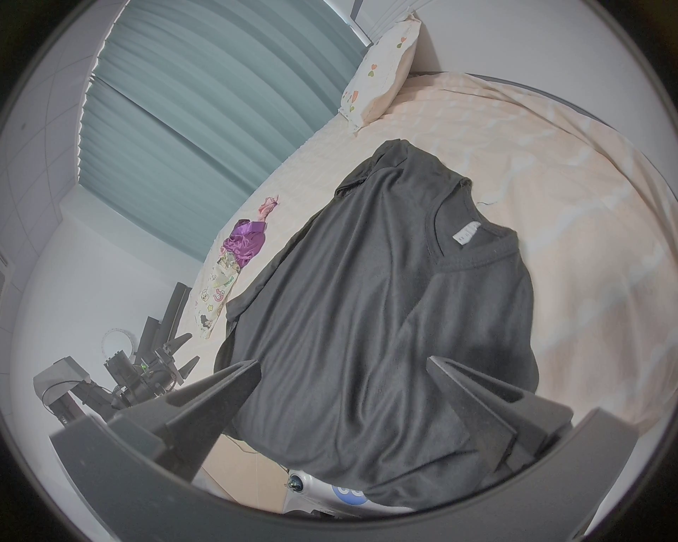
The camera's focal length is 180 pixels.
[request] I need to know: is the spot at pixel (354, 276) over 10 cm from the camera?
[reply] Yes.
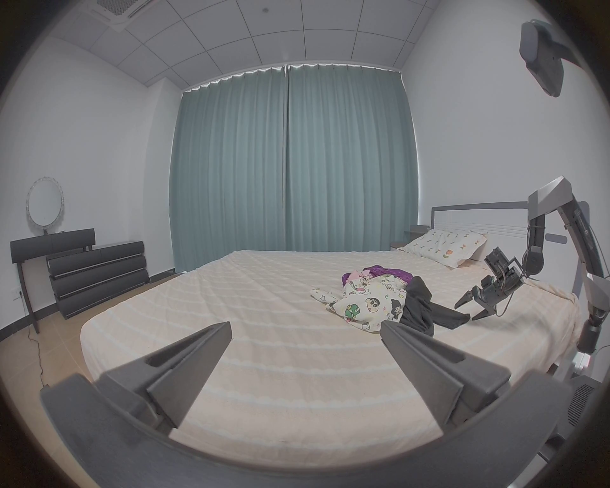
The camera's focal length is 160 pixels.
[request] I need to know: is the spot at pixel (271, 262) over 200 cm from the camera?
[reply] No.
